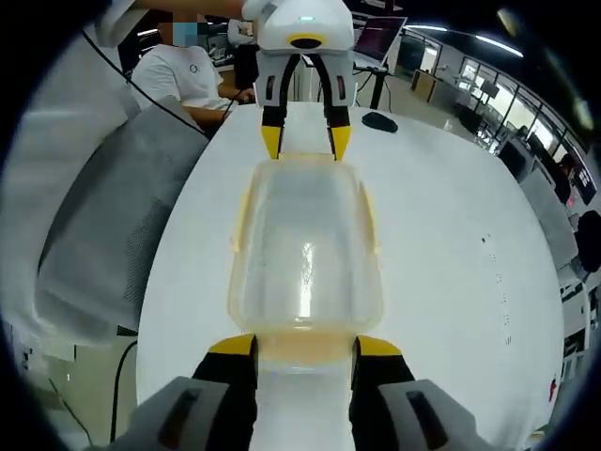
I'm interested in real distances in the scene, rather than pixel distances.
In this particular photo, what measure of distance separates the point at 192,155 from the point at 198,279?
292 millimetres

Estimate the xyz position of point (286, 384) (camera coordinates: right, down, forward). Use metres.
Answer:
(-0.016, 0.157, 0.172)

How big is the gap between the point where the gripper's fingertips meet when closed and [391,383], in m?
0.076

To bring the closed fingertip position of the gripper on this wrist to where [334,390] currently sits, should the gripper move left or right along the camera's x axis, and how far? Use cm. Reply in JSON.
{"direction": "right", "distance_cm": 2.5}

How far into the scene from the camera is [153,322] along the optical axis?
193mm

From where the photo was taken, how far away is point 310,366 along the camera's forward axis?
0.598ft

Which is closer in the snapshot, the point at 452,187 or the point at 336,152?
the point at 336,152

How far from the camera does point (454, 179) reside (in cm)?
35.9

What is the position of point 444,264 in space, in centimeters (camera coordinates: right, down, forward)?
(22.2, 3.9, 24.7)

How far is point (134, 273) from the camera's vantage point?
22.2 cm

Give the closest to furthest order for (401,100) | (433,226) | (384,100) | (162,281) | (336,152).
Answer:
1. (336,152)
2. (162,281)
3. (433,226)
4. (384,100)
5. (401,100)

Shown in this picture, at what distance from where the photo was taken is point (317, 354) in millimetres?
105

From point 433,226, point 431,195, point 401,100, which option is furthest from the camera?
point 401,100

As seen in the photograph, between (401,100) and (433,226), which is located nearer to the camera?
(433,226)

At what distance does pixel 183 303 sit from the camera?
212 millimetres

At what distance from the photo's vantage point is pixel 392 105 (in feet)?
8.199

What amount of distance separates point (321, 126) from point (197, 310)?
1.520 ft

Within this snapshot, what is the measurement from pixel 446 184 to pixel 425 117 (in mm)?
3420

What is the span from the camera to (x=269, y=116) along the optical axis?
0.175 metres

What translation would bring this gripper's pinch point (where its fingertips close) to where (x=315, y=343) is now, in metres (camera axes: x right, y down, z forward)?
(-0.003, 0.007, -0.021)

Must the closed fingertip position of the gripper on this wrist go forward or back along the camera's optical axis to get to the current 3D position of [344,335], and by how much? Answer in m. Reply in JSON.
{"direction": "back", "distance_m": 0.020}

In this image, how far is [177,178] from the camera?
0.328 meters

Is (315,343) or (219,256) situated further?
(219,256)

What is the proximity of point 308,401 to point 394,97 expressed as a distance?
4.391m

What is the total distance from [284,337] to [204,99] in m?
0.909

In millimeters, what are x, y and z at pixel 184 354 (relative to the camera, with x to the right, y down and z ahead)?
(-141, 139, 179)

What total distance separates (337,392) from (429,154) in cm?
54.4
